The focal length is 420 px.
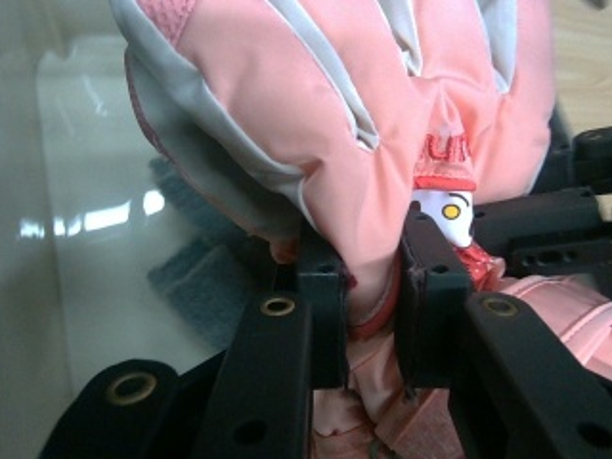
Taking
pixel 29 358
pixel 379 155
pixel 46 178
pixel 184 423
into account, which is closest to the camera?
pixel 184 423

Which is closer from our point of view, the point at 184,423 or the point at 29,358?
the point at 184,423

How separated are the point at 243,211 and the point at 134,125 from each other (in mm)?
114

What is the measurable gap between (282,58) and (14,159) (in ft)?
0.405

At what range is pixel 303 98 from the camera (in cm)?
7.7

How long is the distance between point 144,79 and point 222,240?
4.08 inches

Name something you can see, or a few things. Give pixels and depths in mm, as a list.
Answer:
- glove (350, 115): 82 mm

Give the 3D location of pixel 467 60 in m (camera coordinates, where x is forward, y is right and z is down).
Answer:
(0.091, 0.037, -0.038)

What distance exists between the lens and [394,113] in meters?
0.085

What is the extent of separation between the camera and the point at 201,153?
0.293 feet

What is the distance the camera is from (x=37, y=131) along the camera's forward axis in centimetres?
16.4

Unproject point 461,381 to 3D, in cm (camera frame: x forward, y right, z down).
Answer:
(7.3, 2.8, 2.7)

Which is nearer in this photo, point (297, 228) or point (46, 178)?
point (297, 228)

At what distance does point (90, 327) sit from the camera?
153 millimetres

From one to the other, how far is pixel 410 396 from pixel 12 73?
172 millimetres

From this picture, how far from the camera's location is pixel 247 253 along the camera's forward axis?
7.15 inches

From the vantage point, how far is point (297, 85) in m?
0.077

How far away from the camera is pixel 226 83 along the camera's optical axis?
75mm
